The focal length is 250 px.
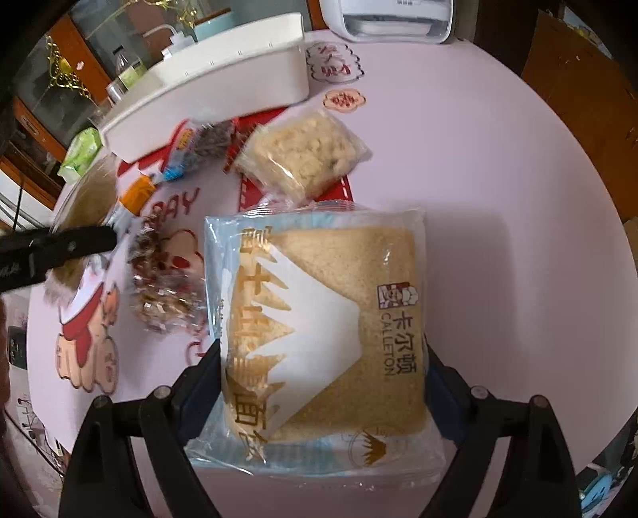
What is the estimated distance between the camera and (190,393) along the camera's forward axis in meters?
0.069

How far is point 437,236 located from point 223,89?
0.270 metres

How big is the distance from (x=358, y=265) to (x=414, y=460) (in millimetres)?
94

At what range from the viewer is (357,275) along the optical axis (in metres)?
0.099

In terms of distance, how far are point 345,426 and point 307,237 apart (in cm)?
8.2

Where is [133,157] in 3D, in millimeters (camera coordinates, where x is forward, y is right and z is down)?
(260, -284, -178)

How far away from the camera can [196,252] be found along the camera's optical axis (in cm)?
19.6

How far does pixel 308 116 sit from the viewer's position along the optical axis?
17.8cm

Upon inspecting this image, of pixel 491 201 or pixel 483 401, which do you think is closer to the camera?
pixel 483 401

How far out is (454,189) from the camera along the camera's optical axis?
18.2cm

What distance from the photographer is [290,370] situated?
0.091 m

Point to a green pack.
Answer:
(80, 153)

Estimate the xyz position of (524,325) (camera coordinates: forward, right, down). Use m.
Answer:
(0.139, 0.162, 0.040)

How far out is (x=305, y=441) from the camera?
8.4 centimetres

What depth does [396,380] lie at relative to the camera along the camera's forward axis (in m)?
0.087

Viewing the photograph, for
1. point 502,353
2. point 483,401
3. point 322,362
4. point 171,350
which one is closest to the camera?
point 483,401

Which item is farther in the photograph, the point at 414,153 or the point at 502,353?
the point at 414,153

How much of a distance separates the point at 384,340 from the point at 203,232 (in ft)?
0.598
